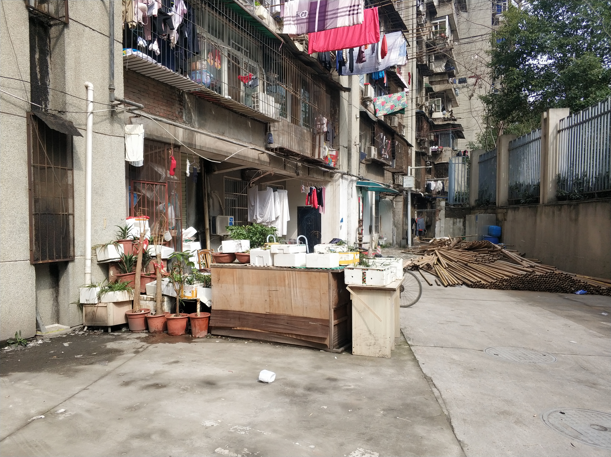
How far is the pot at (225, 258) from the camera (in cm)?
685.0
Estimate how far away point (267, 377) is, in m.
4.389
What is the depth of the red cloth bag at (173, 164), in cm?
815.0
